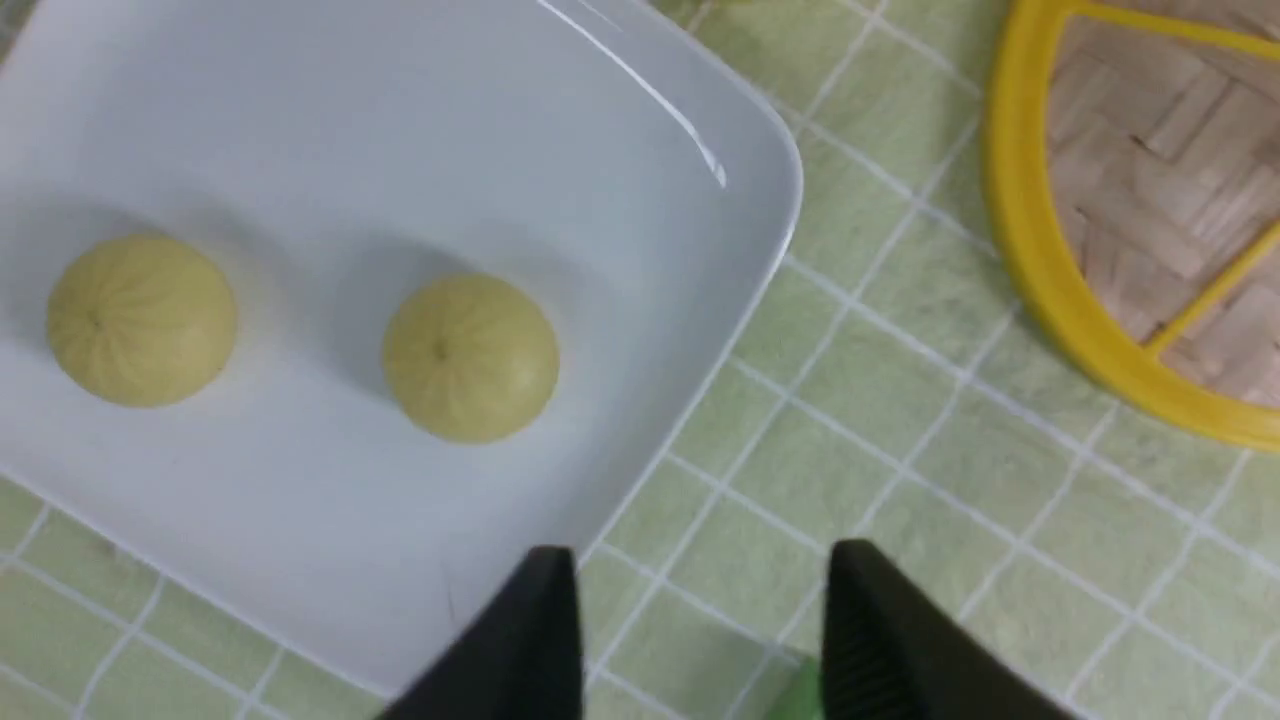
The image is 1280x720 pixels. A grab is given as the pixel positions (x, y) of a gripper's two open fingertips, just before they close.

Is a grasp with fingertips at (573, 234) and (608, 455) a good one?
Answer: No

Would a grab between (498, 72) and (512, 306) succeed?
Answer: No

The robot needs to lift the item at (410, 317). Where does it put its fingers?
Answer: [[430, 248], [530, 457]]

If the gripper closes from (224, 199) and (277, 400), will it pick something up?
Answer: No

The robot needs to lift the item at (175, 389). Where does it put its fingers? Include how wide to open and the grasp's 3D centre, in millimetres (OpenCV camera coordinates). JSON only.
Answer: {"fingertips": [[149, 202], [184, 430]], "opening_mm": 75, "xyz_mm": [-160, -19, 297]}

